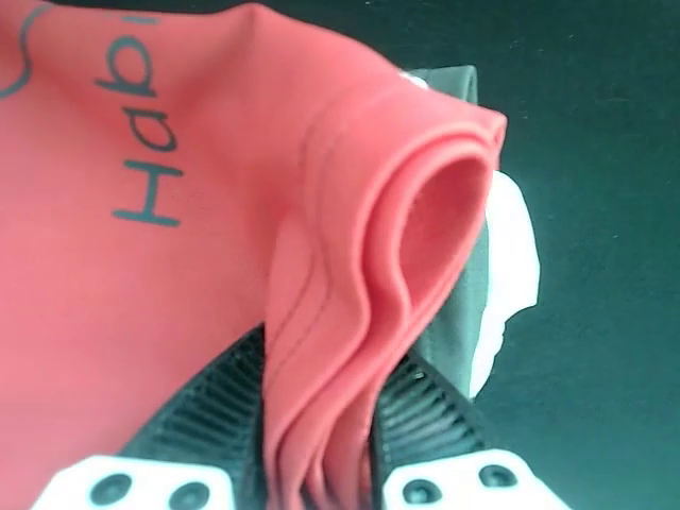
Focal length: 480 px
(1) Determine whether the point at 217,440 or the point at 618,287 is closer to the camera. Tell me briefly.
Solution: The point at 217,440 is closer to the camera.
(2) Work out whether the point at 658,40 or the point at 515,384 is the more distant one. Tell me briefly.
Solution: I think the point at 658,40.
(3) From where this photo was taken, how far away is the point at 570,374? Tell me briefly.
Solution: Roughly 25.0 cm.
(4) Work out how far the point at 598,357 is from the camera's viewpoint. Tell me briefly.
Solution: Estimated at 25.6 cm.
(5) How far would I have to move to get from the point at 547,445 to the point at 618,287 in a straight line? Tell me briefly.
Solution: Around 9.3 cm.
